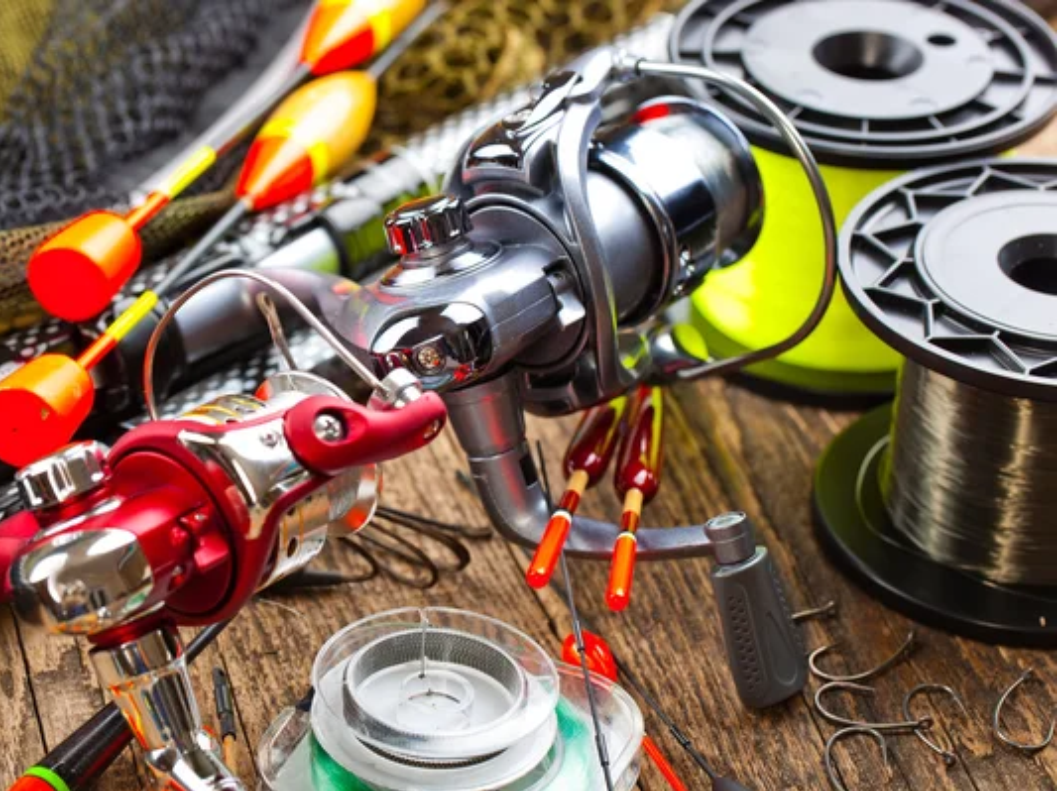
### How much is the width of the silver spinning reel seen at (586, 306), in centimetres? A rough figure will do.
approximately 12cm

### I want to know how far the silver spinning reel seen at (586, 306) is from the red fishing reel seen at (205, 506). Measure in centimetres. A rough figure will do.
approximately 10cm

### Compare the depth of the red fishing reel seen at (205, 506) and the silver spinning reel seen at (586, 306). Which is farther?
the silver spinning reel

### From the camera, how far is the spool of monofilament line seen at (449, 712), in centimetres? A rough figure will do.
approximately 43cm

